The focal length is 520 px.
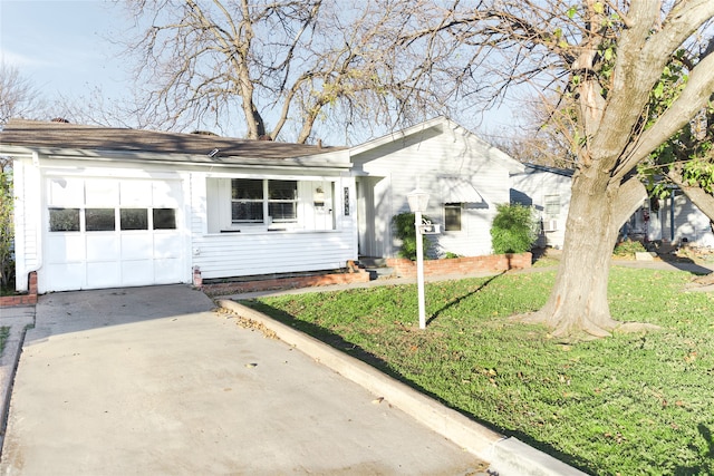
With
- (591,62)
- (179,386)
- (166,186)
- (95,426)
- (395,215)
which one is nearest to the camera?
(95,426)

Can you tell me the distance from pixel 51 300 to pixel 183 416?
22.7ft

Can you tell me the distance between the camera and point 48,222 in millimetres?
10617

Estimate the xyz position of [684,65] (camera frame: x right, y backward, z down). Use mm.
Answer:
(5737, -9062, -3030)

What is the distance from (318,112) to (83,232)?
13.7 metres

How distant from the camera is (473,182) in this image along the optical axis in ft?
57.8

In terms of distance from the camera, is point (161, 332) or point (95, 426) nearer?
point (95, 426)

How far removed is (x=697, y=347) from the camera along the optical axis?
21.2 ft

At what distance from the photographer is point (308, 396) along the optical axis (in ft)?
16.1

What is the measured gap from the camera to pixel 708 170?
28.0ft

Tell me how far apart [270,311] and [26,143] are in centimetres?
600

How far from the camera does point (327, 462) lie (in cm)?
361

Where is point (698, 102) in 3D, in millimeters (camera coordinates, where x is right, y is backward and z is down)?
(4052, -6129, -1613)

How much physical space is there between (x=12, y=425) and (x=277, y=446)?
7.26ft

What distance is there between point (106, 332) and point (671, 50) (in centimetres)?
804

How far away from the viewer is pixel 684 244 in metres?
21.7

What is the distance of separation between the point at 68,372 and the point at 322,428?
317 centimetres

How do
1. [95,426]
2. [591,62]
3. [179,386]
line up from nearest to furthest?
[95,426] < [179,386] < [591,62]

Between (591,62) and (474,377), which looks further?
(591,62)

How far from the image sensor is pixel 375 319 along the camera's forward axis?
27.9 feet

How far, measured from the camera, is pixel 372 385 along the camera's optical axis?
501 centimetres

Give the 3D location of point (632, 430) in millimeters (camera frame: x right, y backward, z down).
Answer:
(2123, -3992, 1490)
